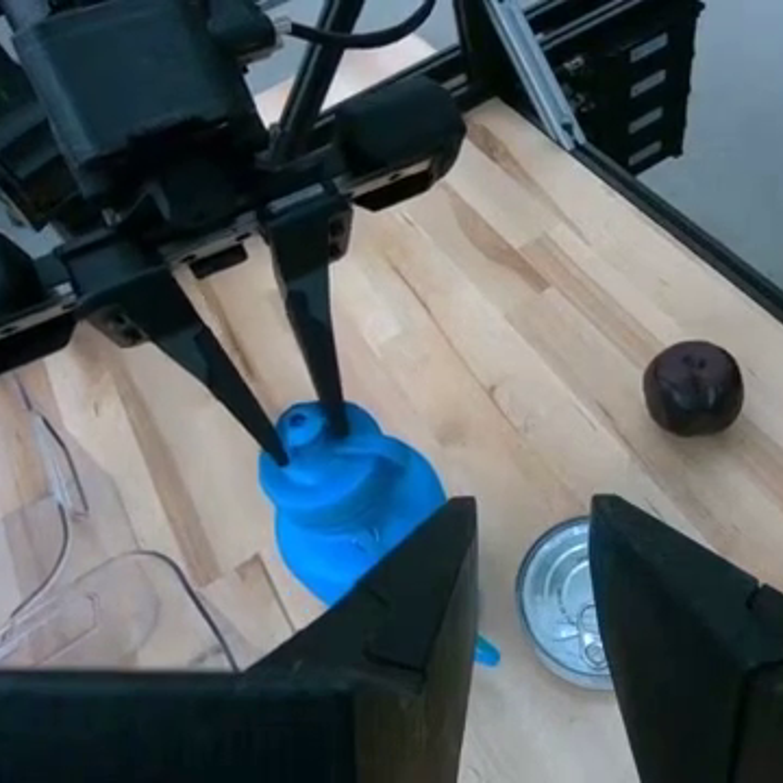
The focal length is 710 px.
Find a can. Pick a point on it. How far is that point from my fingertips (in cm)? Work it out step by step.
Where the fingertips would meet: at (537, 521), depth ≈ 11.0 cm
Can: at (549, 588), depth ≈ 36.4 cm
Ahead = object depth - fingertip depth = 36.4 - 11.0 = 25.4 cm
Right of the fingertips ≈ 3.0 cm
Down from the fingertips ≈ 7.9 cm
Straight-line distance = √(ahead² + right² + down²) = √(25.4² + 3.0² + 7.9²) = 26.8 cm
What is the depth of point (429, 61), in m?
0.665
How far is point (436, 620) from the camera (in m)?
0.067
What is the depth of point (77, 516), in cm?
46.8
